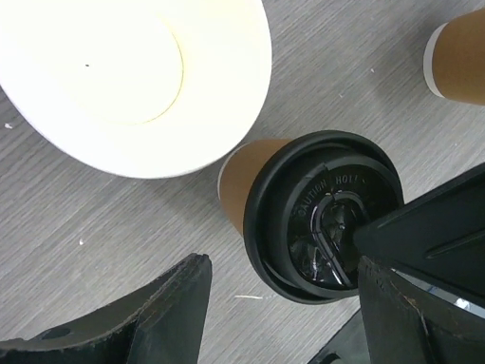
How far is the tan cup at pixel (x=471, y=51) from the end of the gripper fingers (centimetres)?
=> Measured from the fingertips, the tan cup at pixel (x=471, y=51) is 21.5 cm away.
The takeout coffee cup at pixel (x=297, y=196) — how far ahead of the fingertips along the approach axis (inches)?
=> Depth-wise, along the approach, the takeout coffee cup at pixel (x=297, y=196) lies in front of the fingers by 1.1 in.
